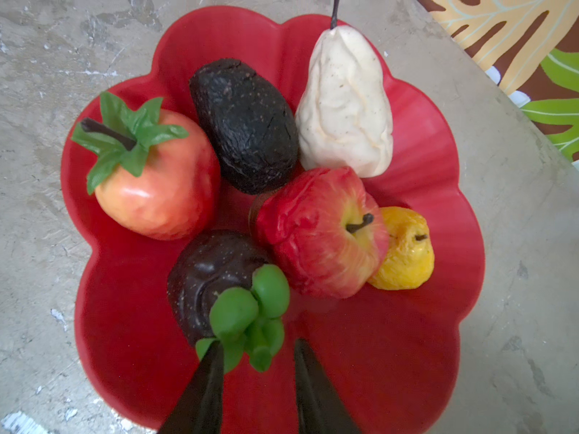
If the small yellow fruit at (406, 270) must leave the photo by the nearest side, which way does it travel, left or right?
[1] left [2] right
[2] right

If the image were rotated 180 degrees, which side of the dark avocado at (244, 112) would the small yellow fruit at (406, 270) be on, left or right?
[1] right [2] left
[2] left

